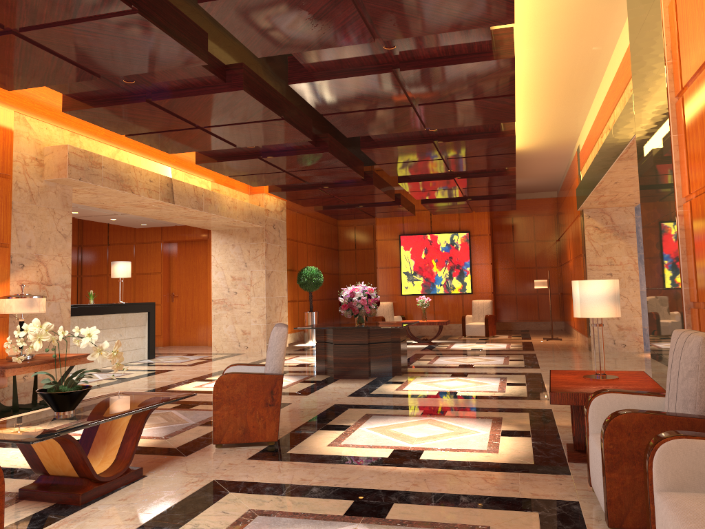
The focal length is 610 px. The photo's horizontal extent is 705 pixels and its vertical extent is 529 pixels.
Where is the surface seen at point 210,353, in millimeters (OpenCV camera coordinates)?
(-3131, 2486, 13434)

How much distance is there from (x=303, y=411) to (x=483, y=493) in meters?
3.03

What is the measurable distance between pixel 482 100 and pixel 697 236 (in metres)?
2.93

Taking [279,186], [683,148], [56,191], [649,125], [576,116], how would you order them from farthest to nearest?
1. [279,186]
2. [576,116]
3. [56,191]
4. [649,125]
5. [683,148]

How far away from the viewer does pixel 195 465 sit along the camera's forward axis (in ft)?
14.5

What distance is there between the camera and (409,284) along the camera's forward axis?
17237 millimetres

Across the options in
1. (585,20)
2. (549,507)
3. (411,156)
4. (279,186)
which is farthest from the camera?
(279,186)

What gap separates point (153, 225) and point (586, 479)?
1230 cm

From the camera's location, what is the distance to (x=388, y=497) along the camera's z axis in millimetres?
3627

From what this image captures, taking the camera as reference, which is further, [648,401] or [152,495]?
[152,495]

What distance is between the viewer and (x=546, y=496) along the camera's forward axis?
358 cm

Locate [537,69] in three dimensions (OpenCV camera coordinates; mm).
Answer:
(2511, -2310, 8286)

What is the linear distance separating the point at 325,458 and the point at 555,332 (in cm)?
1395

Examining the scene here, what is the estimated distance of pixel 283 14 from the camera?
14.8ft

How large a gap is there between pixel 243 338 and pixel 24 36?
938 centimetres

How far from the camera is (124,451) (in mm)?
4115

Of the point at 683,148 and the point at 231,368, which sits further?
the point at 231,368

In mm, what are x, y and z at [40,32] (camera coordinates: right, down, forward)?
(-2406, -1601, 4711)

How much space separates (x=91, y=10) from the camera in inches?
172

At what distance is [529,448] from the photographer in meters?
4.68

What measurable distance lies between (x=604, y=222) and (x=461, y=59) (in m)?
7.30

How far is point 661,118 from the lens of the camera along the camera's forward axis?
5047mm

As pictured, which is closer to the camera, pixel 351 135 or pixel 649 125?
pixel 649 125
